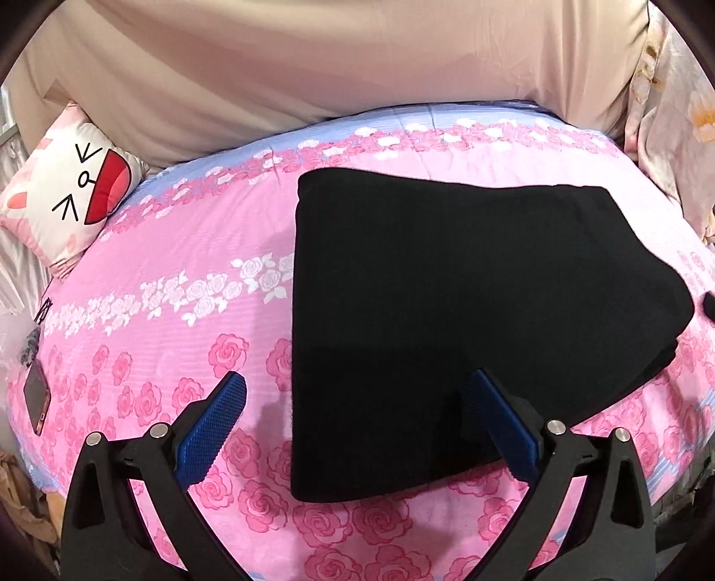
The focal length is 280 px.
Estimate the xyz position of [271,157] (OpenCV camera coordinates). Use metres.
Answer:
(-0.144, -0.231, 0.421)

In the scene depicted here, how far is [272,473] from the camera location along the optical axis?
0.133 m

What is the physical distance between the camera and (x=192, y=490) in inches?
4.86

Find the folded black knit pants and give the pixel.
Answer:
(456, 322)

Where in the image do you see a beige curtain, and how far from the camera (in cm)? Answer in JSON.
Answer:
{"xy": [335, 63], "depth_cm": 33.1}

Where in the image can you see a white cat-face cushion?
(67,197)

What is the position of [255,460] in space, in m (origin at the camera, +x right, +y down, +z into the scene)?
(-0.062, 0.105, 0.139)

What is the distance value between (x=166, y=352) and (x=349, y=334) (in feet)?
0.580

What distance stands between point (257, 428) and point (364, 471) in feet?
0.264

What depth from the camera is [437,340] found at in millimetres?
138

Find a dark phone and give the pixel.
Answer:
(36,402)

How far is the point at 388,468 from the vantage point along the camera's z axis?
0.355 feet

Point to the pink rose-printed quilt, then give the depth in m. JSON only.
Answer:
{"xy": [170, 322], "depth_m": 0.220}

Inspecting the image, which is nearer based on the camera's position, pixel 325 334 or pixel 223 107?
pixel 325 334

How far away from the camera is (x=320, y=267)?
166 millimetres

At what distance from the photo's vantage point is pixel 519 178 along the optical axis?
0.285 meters

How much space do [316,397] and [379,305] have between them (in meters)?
0.059

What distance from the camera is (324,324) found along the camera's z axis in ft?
0.484

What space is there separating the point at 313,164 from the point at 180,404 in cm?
34.6

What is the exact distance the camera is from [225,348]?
0.195 m

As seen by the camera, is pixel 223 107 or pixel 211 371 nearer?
pixel 211 371

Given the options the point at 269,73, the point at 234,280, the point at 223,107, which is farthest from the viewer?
the point at 223,107
